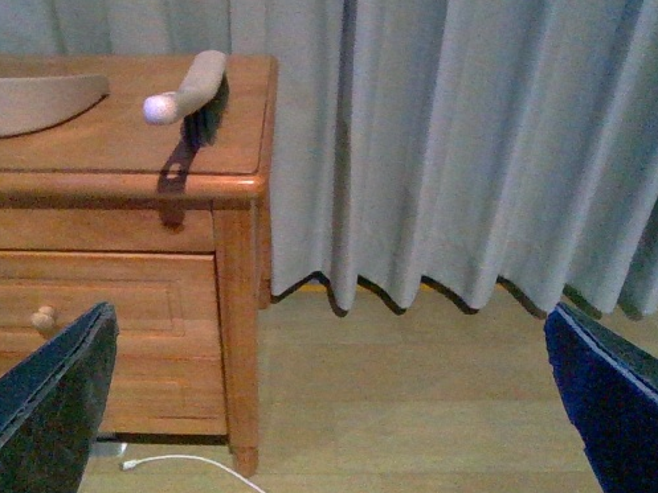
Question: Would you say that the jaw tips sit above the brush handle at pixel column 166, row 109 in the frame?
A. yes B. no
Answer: B

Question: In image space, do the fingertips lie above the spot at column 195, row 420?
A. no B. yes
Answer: B

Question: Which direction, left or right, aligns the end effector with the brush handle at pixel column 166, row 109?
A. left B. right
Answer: A

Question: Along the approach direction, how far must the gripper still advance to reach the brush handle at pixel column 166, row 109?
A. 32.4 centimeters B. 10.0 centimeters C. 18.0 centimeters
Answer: A

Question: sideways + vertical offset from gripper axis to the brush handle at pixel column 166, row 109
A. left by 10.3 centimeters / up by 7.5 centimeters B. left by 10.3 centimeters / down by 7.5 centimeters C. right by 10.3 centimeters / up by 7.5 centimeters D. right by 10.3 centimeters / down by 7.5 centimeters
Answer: B

